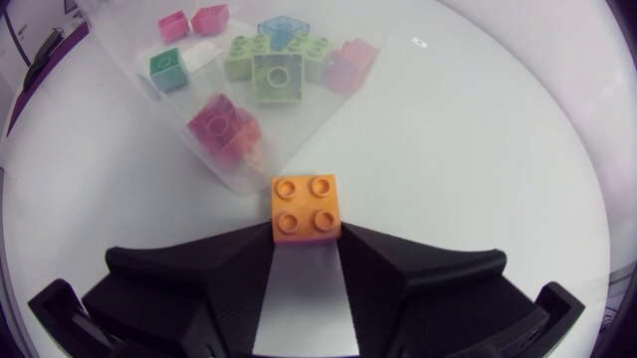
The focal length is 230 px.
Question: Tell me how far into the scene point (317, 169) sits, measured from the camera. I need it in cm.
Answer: 13.5 cm

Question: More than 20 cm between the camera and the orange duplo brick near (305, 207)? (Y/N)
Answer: N

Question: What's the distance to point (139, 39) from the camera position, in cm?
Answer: 20.1 cm

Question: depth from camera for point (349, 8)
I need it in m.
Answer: 0.239 m

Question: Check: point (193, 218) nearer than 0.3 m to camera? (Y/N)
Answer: Y

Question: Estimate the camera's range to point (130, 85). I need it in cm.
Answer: 16.1 cm

